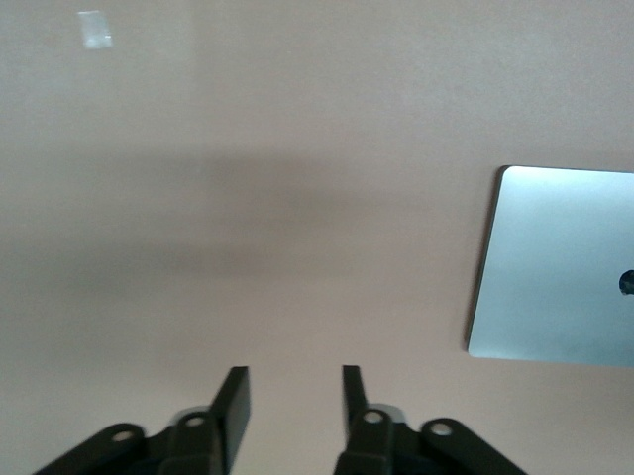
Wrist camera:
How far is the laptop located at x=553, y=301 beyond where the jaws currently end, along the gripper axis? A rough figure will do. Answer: 24 centimeters.
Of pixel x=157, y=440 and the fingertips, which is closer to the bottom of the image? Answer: Pixel x=157, y=440.
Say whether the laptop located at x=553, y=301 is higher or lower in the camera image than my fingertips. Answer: Higher.
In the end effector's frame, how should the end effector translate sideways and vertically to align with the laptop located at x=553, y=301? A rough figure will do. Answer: Right: 26 centimeters, down: 2 centimeters.
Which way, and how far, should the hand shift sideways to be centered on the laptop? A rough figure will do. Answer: Right: 26 centimeters.
